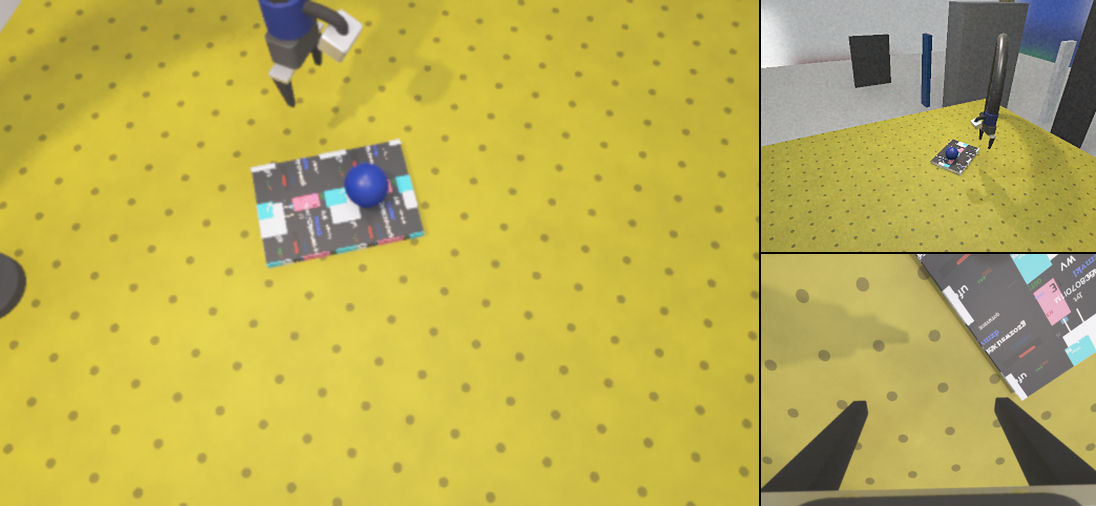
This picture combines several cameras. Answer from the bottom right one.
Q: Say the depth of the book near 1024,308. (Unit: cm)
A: Approximately 17.7cm.
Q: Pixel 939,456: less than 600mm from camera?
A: Yes.
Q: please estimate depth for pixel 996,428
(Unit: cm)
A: Approximately 23.7cm.
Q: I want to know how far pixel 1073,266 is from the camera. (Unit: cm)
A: Approximately 16.6cm.
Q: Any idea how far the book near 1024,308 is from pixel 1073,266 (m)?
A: Approximately 0.046m.
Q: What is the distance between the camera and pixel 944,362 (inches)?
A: Approximately 8.2in.
